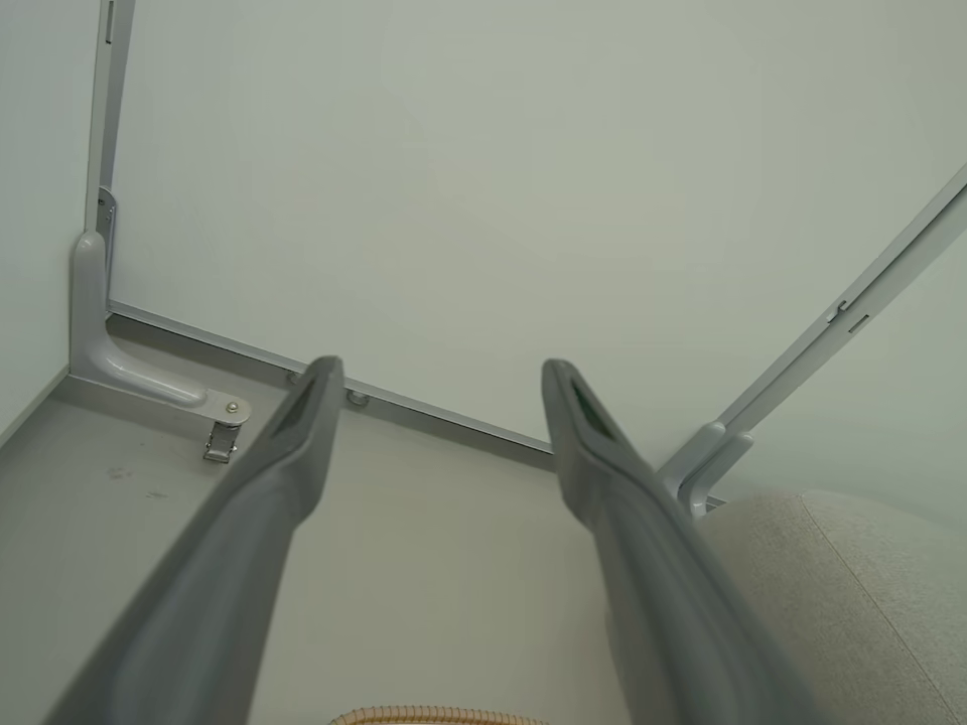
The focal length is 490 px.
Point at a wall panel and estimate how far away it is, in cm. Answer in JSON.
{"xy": [427, 181], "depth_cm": 58.7}
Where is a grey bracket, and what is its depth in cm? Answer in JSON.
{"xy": [135, 371], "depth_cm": 57.9}
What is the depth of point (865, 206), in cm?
61.5
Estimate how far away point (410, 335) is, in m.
0.715
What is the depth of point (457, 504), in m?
0.764
